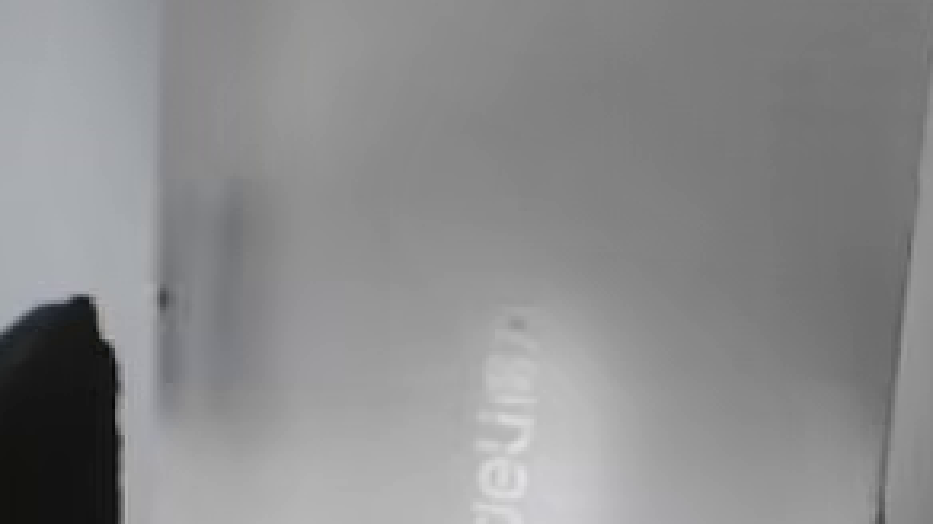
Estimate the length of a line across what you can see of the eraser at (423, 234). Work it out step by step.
Real span ≈ 6.6 cm
Opposite edges: (162, 231), (909, 240)
Apparent span = √((909 - 162)² + (240 - 231)²) = 747 px
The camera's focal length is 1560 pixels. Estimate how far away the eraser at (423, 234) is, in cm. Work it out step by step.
Distance = focal length · real span / apparent span = 1560 · 6.6 / 747 = 13.8 cm
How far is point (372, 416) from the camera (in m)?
0.140
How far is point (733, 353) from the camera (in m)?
0.138
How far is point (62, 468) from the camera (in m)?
0.106
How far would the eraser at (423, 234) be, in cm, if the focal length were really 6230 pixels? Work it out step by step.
Distance = focal length · real span / apparent span = 6230 · 6.6 / 747 = 55.0 cm
